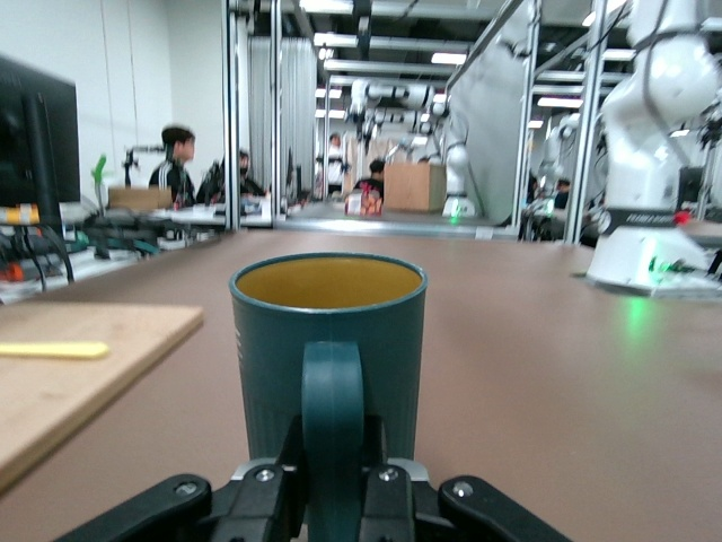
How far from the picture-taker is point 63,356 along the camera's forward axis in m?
0.371

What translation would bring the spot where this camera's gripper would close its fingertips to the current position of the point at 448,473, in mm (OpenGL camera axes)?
(61, -58, -100)

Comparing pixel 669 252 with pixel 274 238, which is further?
pixel 274 238

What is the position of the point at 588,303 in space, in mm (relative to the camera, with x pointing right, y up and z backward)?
(367, -45, -714)

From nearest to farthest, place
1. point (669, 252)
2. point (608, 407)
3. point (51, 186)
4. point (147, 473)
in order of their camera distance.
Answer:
1. point (147, 473)
2. point (608, 407)
3. point (669, 252)
4. point (51, 186)

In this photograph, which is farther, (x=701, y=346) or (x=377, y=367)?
(x=701, y=346)

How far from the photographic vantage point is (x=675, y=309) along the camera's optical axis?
68.4cm

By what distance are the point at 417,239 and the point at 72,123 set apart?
1.066 m

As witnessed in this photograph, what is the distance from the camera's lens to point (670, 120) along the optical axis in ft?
2.346

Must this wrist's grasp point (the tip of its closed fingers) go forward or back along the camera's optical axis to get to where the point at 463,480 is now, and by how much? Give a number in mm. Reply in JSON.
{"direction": "back", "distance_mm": 53}

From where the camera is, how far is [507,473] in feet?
0.874

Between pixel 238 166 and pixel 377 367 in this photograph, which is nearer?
pixel 377 367

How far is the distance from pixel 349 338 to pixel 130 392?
29.1 centimetres

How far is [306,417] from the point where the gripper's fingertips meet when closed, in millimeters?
49

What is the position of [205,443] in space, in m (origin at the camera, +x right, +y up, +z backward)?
(-0.105, -0.111, -0.287)

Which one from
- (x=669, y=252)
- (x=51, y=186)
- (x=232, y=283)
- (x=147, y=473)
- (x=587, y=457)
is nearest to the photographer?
(x=232, y=283)

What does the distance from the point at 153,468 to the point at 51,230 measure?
801 mm

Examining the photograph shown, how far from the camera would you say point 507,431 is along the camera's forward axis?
0.313 m

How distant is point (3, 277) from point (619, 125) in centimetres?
108.8

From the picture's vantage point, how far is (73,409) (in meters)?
0.296

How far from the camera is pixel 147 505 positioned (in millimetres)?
103

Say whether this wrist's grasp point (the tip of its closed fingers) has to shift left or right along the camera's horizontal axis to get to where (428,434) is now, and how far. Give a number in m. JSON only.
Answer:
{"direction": "right", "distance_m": 0.055}

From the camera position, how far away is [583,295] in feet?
2.530

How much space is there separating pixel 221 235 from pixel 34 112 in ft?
1.978

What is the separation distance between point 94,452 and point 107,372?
3.60 inches

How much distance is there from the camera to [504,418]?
0.332 metres

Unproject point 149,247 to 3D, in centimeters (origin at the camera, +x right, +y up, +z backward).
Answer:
(-52.5, 6.8, -106.2)
